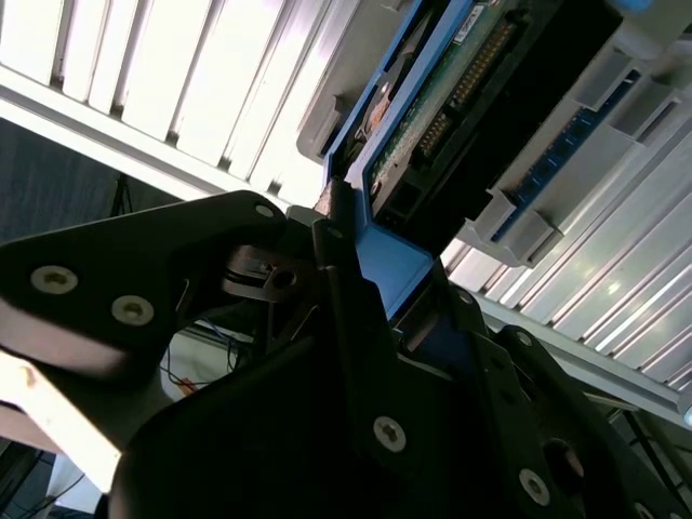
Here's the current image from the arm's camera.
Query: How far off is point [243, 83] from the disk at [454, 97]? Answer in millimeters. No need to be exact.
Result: 207 mm
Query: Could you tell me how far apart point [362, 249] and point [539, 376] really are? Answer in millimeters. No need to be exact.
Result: 58 mm
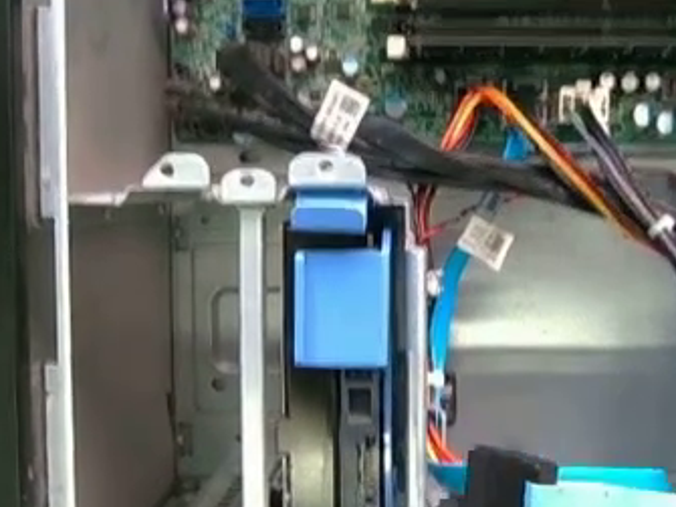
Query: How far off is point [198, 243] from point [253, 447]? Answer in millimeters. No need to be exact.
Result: 164 mm
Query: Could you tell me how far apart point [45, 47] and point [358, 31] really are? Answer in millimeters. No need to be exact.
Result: 164 mm
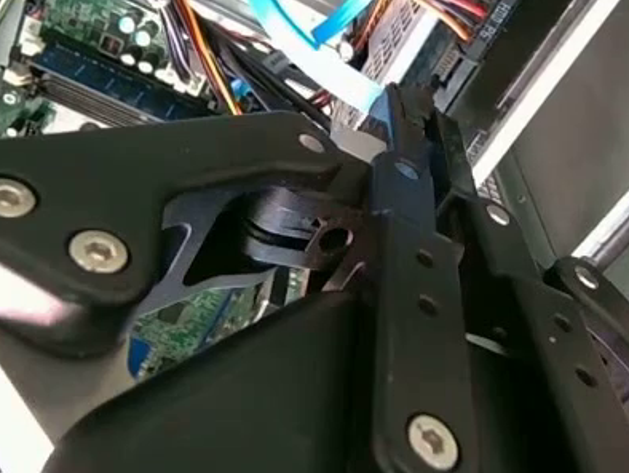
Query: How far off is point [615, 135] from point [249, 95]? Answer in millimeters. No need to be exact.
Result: 163 mm
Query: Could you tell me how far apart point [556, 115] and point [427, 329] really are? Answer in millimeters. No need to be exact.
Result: 240 mm
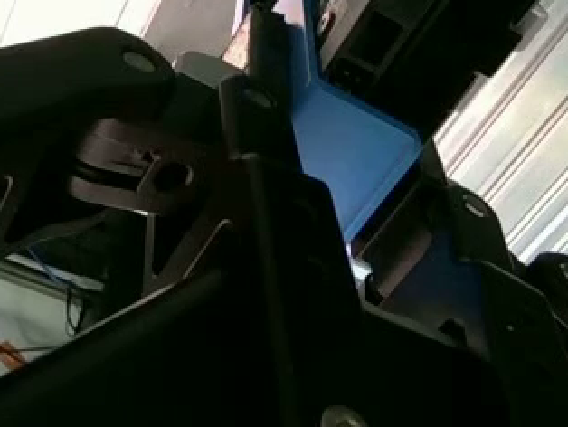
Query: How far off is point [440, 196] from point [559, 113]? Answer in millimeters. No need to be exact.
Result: 404 mm
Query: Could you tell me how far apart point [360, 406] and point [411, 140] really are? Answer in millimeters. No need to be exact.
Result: 71 mm
